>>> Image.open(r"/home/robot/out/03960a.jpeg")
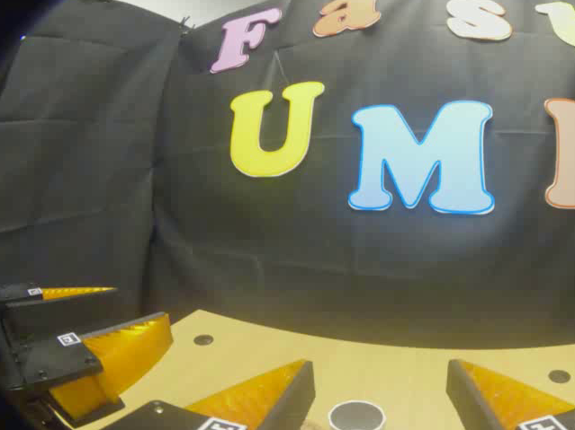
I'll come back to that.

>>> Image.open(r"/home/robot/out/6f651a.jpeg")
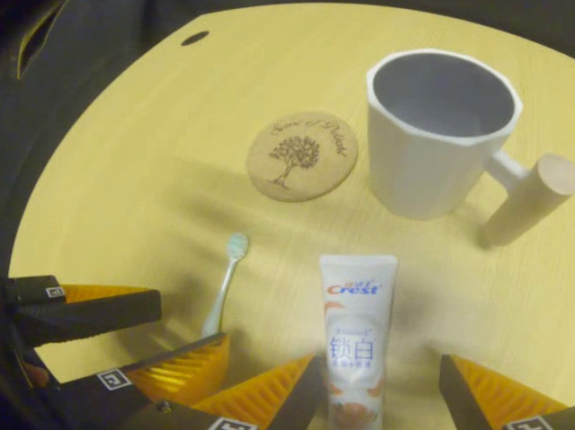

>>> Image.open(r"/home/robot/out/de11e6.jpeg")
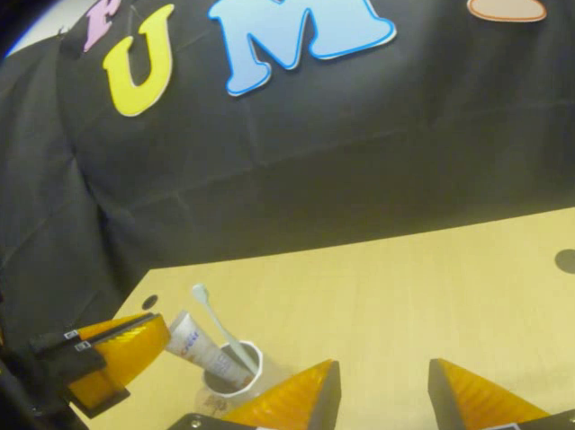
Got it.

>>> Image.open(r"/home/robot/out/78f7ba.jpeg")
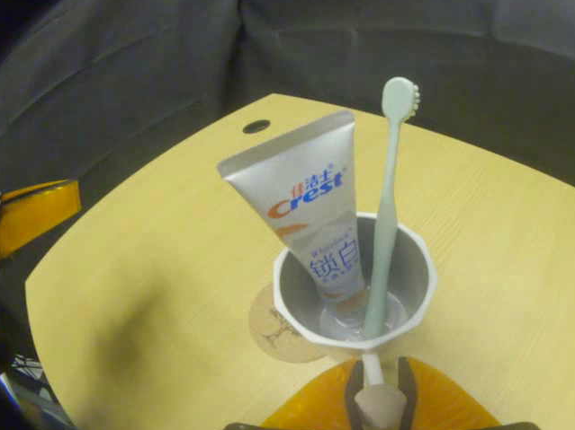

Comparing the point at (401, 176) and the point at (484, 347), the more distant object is the point at (401, 176).
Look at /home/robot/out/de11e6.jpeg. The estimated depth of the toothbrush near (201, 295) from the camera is 27.5 cm.
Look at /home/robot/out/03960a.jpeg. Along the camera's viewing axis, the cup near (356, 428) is 33.1 cm out.
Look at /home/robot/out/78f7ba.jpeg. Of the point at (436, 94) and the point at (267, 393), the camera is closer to the point at (267, 393).
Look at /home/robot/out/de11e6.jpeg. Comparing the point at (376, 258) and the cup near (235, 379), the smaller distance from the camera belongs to the cup near (235, 379).
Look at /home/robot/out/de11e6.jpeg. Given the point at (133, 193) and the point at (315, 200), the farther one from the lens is the point at (133, 193).
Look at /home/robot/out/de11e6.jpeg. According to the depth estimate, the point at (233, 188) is 68.0 cm from the camera.
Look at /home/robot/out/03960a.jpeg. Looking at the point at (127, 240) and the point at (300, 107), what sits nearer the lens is the point at (300, 107).
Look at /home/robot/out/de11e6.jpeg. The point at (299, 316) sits 42.2 cm from the camera.
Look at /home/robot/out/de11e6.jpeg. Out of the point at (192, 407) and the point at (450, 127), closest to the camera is the point at (192, 407).
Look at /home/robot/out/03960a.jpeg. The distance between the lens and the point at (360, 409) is 32.8 cm.
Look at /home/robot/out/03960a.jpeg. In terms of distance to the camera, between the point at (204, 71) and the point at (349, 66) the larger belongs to the point at (204, 71).
